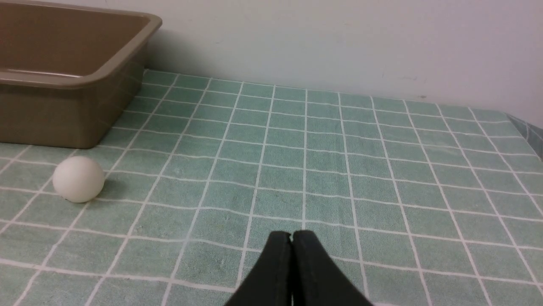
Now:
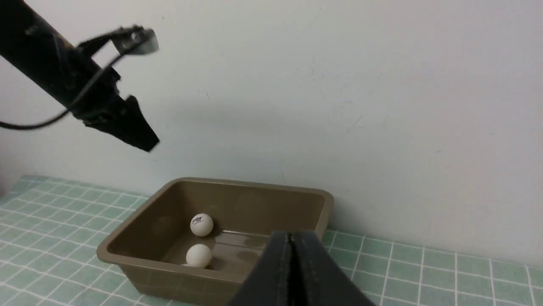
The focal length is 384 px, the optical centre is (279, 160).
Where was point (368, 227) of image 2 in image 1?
[215, 66]
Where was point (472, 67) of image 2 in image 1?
out of view
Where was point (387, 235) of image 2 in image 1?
[236, 75]
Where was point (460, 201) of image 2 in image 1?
[312, 23]
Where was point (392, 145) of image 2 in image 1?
out of view
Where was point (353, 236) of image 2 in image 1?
[198, 77]
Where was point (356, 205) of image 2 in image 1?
[200, 36]
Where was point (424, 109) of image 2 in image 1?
out of view
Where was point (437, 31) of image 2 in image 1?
out of view
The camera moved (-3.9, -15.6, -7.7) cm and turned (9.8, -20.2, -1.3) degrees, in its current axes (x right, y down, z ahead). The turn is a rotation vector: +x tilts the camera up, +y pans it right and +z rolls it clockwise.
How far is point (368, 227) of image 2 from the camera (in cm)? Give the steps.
Match in image 1: (215, 66)
Lens distortion: small
With the camera's turn undone = (215, 66) rotated by (-9.8, 20.2, 1.3) degrees = (353, 134)
Disparity in y = 134 − 227 = -93 px
Pixels from centre = 134 − 160 = -26 px
Depth = (focal length × move down − pixels from centre × move ahead) ÷ disparity = (384 × (-15.6) − (-26) × (-7.7)) ÷ (-93) = (-5990.4 − 200.2) ÷ (-93) = -6190.6 ÷ (-93) = 66.6 cm
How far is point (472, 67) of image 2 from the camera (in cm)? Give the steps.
Match in image 1: out of view, so can't triangulate
Depth by eye ≈ 48.0 cm
